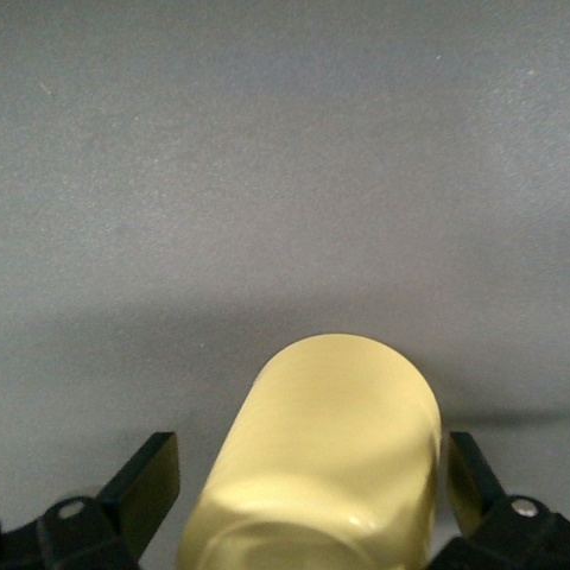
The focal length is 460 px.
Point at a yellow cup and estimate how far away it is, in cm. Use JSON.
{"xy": [321, 483], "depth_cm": 9.9}
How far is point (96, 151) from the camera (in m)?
0.171
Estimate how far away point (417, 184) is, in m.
0.162
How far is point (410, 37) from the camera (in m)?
0.155
